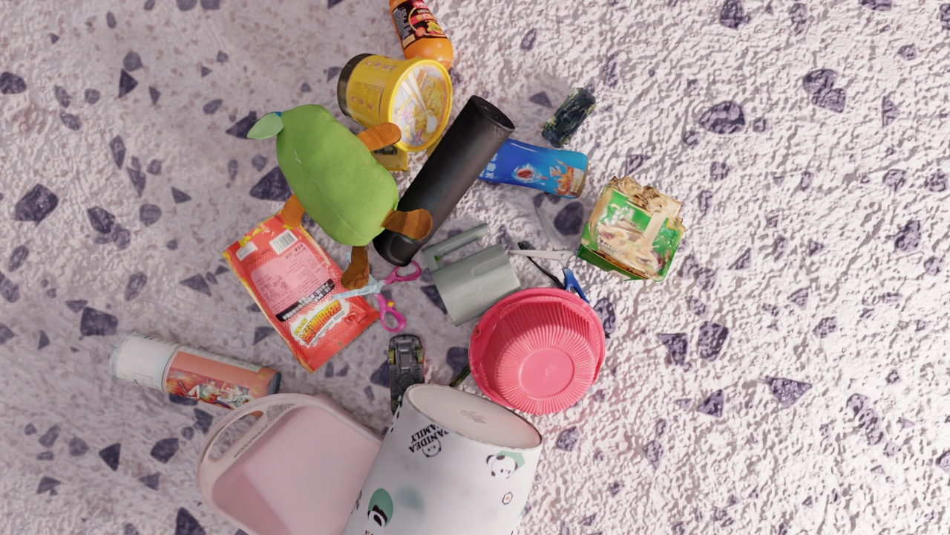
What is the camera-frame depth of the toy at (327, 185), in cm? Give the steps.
Opposite edges: (291, 108), (366, 284)
Real size across the view ~ 24.3 cm
Size in pixels = sqrt((366 - 291)**2 + (284 - 108)**2) = 191 px
Focal length ~ 680 px
Depth = focal length * real size / size in pixels = 680 * 24.3 / 191 = 86.5 cm
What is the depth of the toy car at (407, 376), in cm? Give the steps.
Opposite edges: (394, 336), (394, 412)
Real size across the view ~ 10.7 cm
Size in pixels = 412 - 336 = 76 px
Depth = focal length * real size / size in pixels = 680 * 10.7 / 76 = 95.7 cm
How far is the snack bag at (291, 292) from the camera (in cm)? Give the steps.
Opposite edges: (252, 229), (345, 346)
Real size across the view ~ 20.7 cm
Size in pixels = sqrt((345 - 252)**2 + (346 - 229)**2) = 149 px
Depth = focal length * real size / size in pixels = 680 * 20.7 / 149 = 94.5 cm
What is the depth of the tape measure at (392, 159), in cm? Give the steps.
Opposite edges: (373, 155), (407, 155)
Real size across the view ~ 4.8 cm
Size in pixels = 407 - 373 = 34 px
Depth = focal length * real size / size in pixels = 680 * 4.8 / 34 = 96.0 cm
